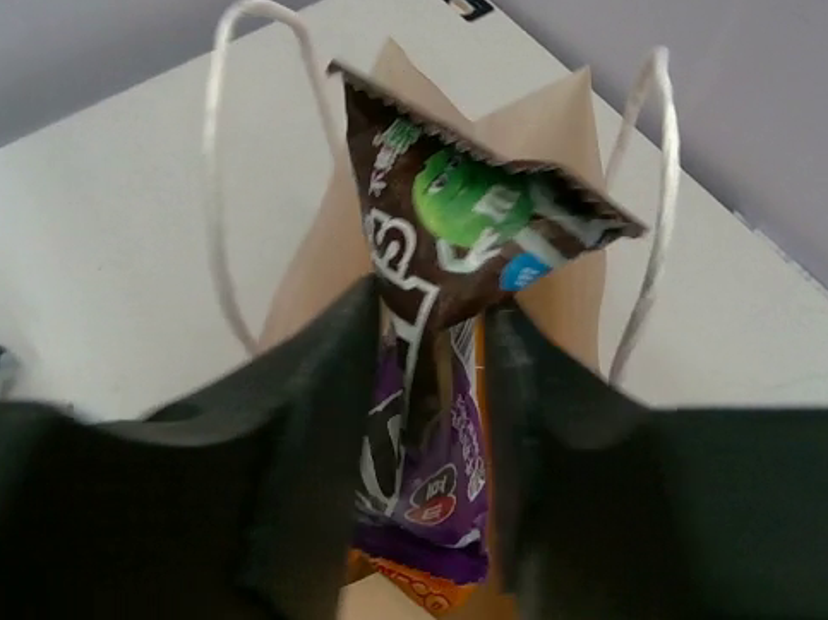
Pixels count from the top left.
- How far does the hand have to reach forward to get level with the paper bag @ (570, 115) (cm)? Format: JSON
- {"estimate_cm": 11.9}
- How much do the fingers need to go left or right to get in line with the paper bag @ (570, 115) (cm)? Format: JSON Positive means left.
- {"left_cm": -5.0}
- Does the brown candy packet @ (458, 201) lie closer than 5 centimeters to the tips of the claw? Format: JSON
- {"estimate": true}
